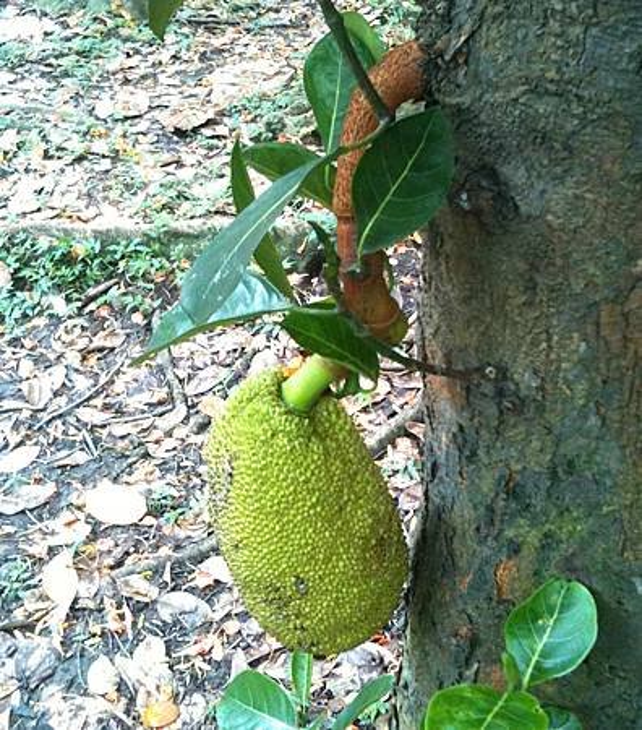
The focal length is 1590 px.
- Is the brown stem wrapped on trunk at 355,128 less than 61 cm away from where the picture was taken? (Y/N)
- N.
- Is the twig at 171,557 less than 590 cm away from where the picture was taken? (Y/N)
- Y.
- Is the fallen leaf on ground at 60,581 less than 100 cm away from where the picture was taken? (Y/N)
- N.
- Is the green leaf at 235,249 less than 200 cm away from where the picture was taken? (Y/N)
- Y.
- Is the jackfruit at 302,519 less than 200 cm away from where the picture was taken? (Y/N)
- Y.
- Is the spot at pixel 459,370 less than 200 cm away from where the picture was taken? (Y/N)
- Y.
